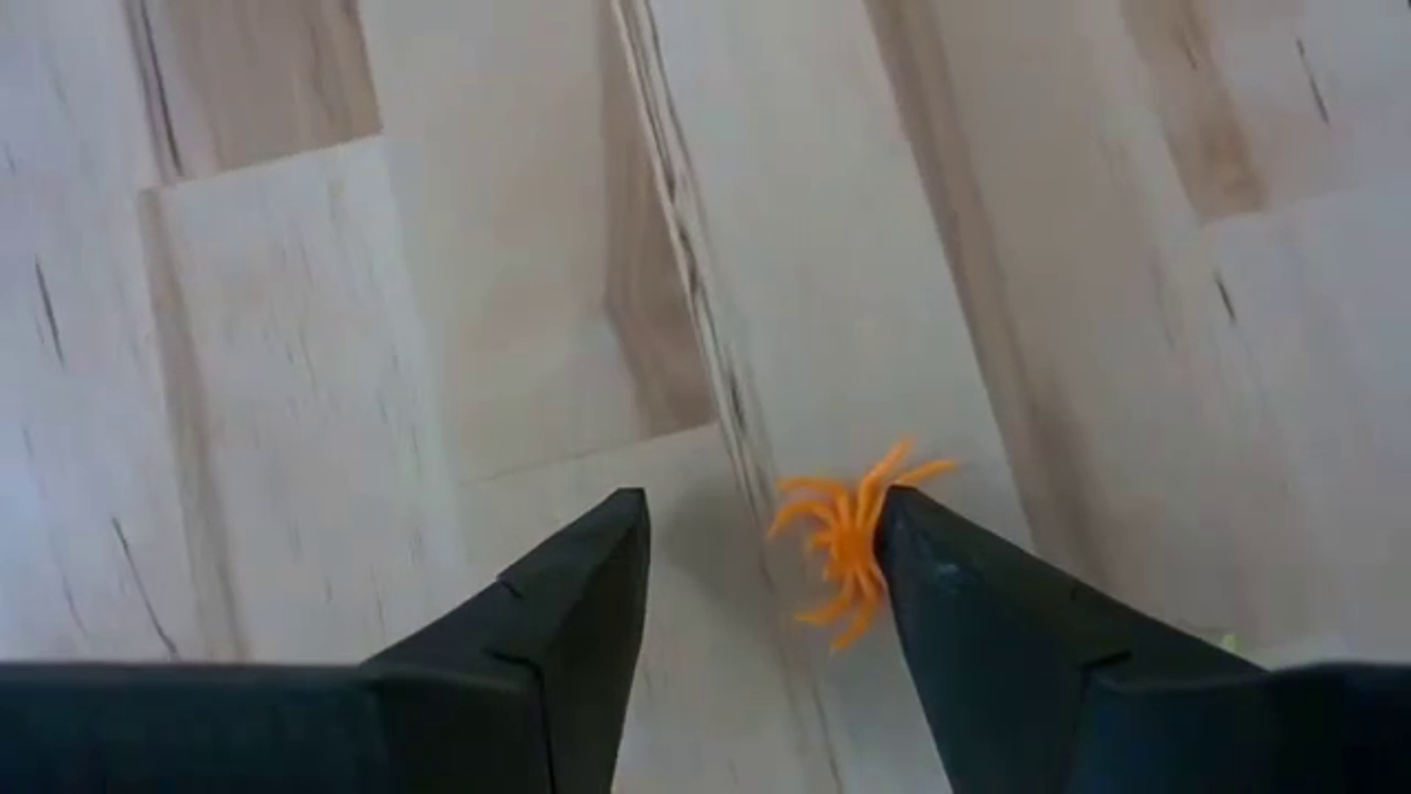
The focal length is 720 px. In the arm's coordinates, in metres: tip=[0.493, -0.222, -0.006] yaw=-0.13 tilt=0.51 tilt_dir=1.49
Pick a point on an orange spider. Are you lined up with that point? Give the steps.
Orange spider: at (849, 537)
Spot straight below the gripper: (776, 527)
Offset right in the image ≈ 0.011 m
Offset up in the image ≈ -0.002 m
Image right, in the arm's axes = (cos(yaw), sin(yaw)) = (cos(-0.13), sin(-0.13)) = (0.992, -0.130)
Image up, in the arm's axes = (-sin(yaw), cos(yaw)) = (0.130, 0.992)
Move = offset right × image right + offset up × image up = 0.011 × (0.992, -0.130) + (-0.002) × (0.130, 0.992) = (0.011, -0.003) m
Goal = tip + move = (0.493, -0.222) + (0.011, -0.003) = (0.504, -0.225) m
Length of the move = √(0.011² + (-0.003)²) = 0.011 m
Lined up (within 0.02 m)? 0.011 < 0.02, so yes
